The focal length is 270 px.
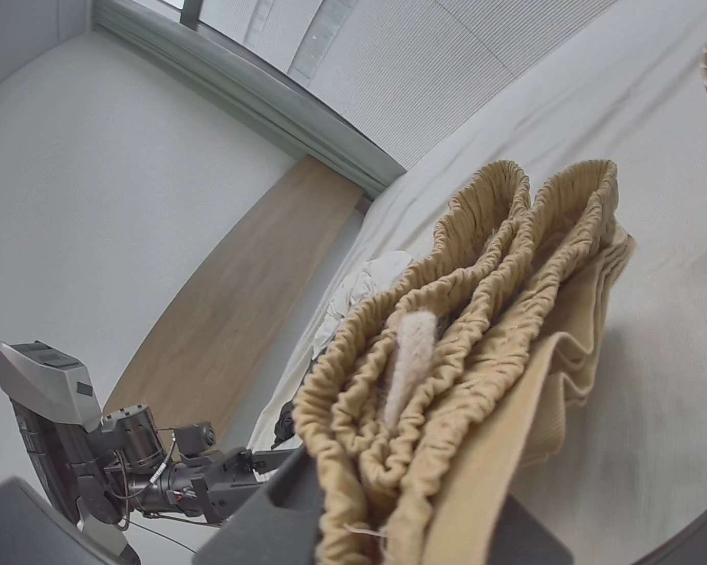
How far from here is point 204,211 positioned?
3.600ft

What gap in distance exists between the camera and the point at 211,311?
92.1 centimetres

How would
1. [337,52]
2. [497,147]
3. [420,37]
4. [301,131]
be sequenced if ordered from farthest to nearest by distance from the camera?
[301,131] → [337,52] → [420,37] → [497,147]

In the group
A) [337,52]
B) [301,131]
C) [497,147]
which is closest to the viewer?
[497,147]

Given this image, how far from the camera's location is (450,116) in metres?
1.029

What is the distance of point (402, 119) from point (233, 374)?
131.5cm

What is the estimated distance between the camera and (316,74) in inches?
44.66

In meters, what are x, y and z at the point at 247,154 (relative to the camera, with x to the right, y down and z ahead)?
(-0.580, -0.678, 1.300)

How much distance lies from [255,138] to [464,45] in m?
1.159

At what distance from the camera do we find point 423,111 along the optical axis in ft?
3.512

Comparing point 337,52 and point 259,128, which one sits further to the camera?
point 259,128

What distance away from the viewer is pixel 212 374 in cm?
84.5

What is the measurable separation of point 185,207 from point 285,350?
2.524 feet

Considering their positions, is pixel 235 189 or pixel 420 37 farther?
pixel 235 189

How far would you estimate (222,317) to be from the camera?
92.8 cm

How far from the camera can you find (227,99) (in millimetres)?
1217

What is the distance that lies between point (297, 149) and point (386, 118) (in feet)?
1.665

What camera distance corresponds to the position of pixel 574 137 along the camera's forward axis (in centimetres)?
30.0

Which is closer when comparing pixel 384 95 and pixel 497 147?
pixel 497 147

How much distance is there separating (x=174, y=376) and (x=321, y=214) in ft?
3.049

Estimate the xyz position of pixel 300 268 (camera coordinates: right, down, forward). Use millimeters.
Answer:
(-226, -58, 1133)

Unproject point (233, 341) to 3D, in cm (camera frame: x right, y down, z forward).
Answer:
(-43.4, 21.2, 91.5)

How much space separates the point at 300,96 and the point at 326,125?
202 millimetres
